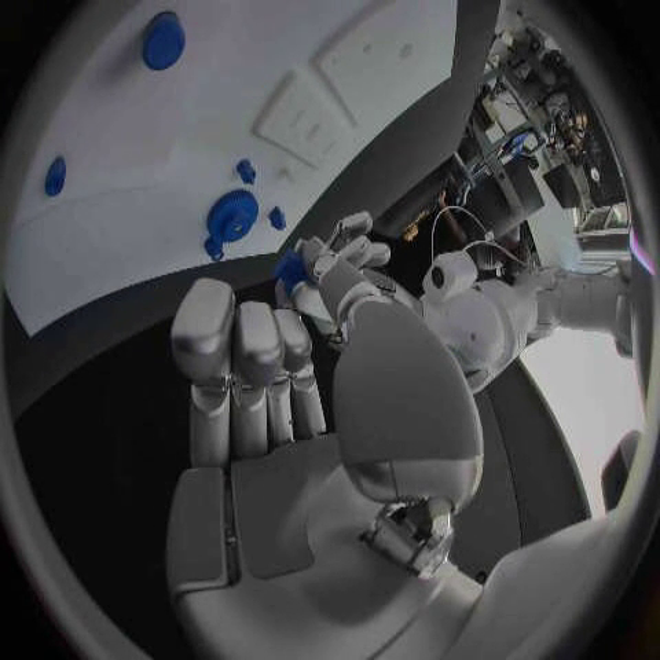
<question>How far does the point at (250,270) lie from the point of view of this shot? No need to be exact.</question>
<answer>14 in</answer>
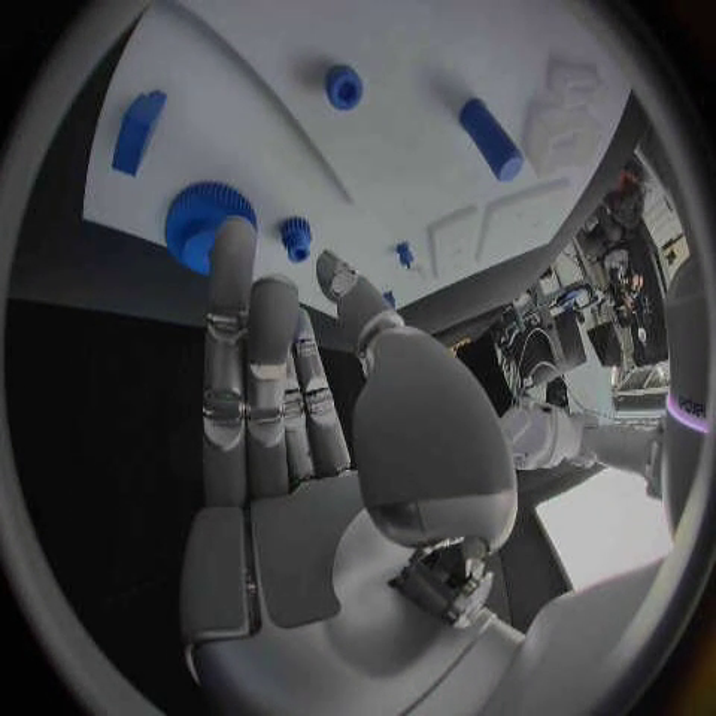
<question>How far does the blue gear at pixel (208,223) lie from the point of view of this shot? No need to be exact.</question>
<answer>3 in</answer>
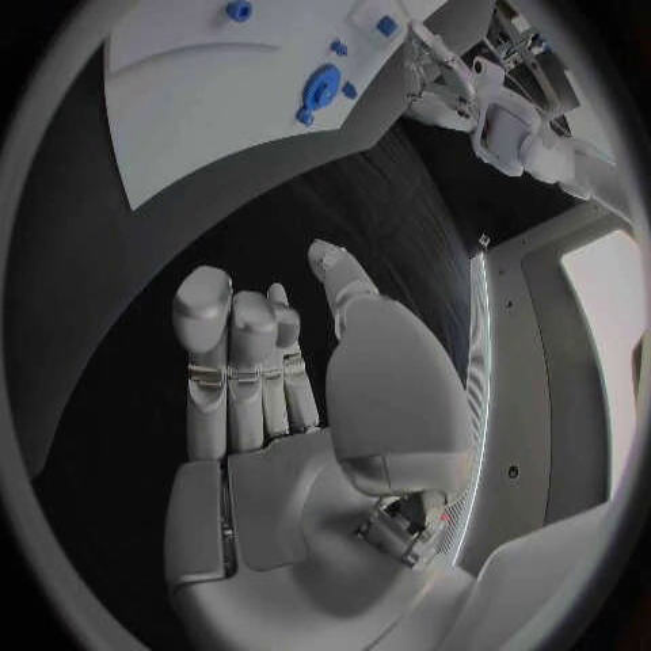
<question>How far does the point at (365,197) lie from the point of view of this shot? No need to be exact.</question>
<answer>43 in</answer>
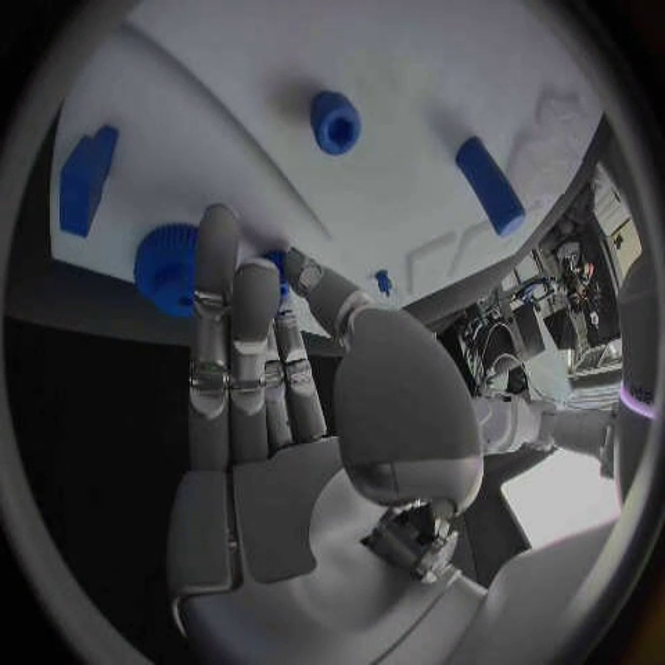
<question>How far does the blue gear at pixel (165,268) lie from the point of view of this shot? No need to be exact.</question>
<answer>3 in</answer>
